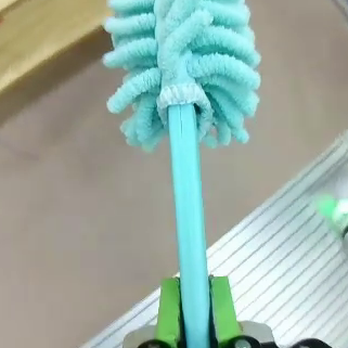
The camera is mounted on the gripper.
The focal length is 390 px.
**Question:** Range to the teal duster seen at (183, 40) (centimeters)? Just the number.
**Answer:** 12.8

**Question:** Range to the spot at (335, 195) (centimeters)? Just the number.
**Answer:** 93.7

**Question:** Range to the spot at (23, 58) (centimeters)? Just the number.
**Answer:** 53.8

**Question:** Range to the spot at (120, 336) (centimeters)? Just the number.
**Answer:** 79.5

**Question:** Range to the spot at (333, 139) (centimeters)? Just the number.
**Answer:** 81.2

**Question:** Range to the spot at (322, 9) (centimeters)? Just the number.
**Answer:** 85.6

